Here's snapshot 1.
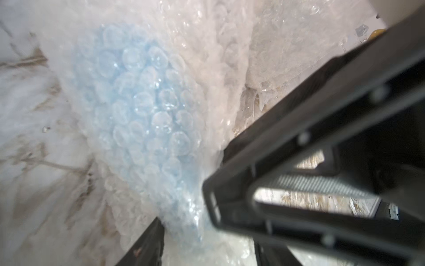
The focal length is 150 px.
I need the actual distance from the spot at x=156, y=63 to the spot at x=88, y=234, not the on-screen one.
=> Straight line: 108 mm.
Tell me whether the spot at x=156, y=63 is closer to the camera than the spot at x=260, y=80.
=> yes
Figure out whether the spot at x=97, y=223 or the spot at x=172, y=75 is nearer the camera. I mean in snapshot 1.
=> Going with the spot at x=172, y=75.
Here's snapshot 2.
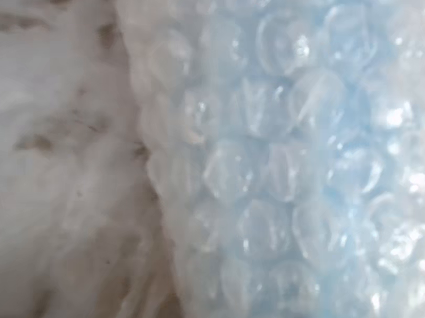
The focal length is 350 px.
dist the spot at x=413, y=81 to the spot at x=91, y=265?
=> Somewhere around 84 mm.
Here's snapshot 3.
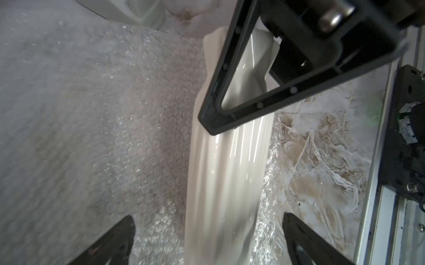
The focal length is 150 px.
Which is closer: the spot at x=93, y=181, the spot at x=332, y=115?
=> The spot at x=93, y=181 is closer to the camera.
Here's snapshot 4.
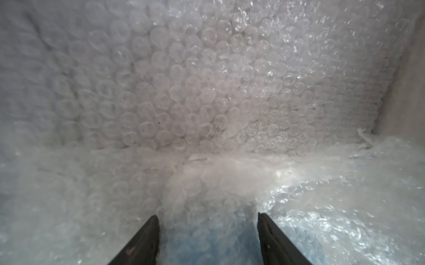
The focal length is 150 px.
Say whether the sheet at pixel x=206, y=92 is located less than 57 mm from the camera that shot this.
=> no
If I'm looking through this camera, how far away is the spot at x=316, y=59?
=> I'd estimate 110 mm.
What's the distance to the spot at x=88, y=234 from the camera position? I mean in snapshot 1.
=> 94 mm, roughly.
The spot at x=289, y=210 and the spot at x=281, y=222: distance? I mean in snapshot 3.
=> Best guess: 16 mm.
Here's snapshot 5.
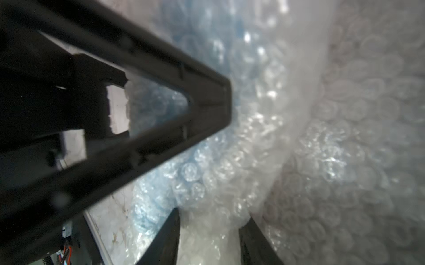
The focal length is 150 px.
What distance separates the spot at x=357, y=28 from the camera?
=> Roughly 73 mm from the viewpoint.
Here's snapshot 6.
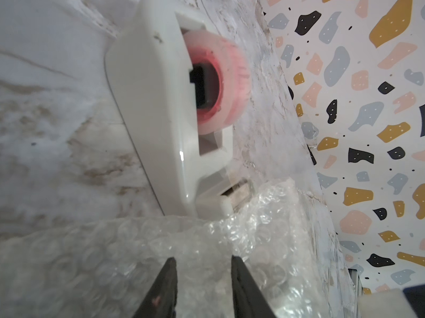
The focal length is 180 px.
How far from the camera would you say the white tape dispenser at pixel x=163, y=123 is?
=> Approximately 83 mm.
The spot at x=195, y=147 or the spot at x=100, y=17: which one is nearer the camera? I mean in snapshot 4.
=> That would be the spot at x=100, y=17.
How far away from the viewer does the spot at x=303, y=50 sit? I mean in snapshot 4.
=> It's 105 mm away.
